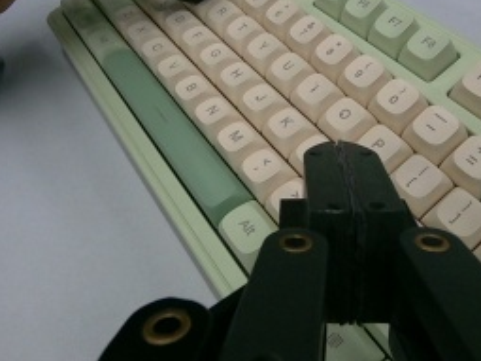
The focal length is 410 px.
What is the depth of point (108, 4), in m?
0.23
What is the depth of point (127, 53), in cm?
20.9
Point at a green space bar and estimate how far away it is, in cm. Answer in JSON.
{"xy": [214, 186], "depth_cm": 15.6}
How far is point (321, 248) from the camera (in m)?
0.07
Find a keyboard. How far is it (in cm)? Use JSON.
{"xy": [285, 67], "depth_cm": 18.1}
